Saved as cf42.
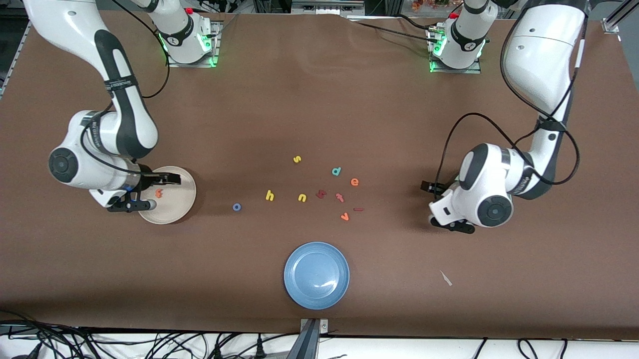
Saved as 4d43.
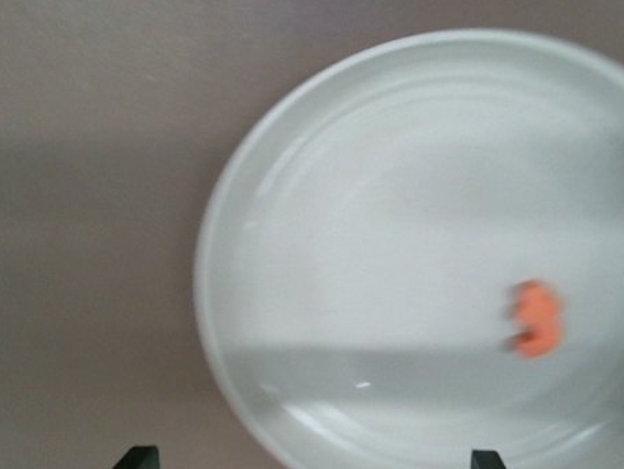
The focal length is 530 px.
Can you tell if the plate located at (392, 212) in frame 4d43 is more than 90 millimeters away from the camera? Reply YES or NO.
YES

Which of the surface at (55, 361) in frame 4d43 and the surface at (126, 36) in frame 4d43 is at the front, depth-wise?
the surface at (126, 36) in frame 4d43

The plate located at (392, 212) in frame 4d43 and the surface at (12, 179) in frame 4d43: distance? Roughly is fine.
about 167 millimeters

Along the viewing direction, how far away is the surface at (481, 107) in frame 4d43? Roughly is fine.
about 189 millimeters

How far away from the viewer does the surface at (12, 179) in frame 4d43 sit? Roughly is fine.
about 243 millimeters

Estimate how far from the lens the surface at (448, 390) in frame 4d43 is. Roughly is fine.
about 223 millimeters

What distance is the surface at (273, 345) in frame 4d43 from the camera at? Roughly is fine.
about 229 millimeters

